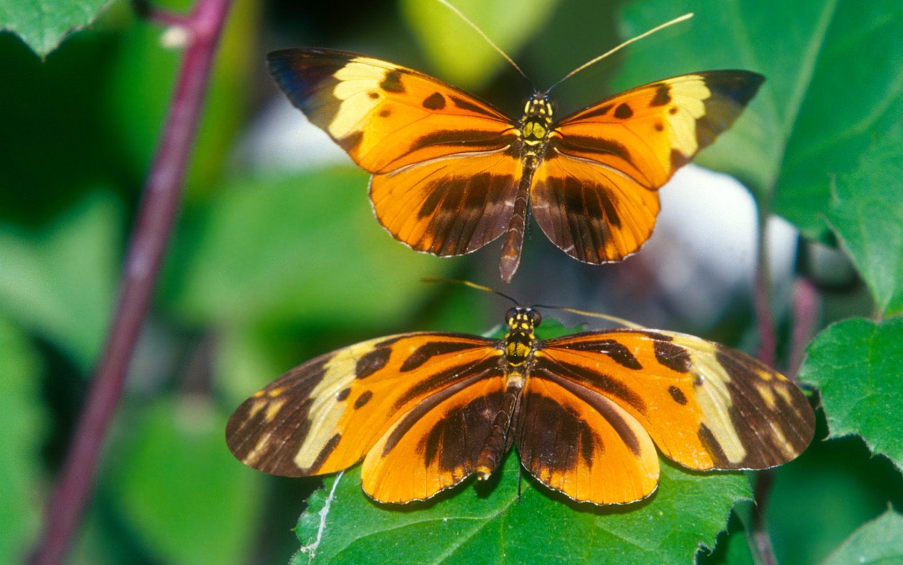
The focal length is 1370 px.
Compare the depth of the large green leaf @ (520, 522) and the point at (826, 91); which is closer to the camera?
large green leaf @ (520, 522)
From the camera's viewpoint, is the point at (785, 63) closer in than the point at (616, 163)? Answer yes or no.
no
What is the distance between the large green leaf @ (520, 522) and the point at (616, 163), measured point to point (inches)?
1.9
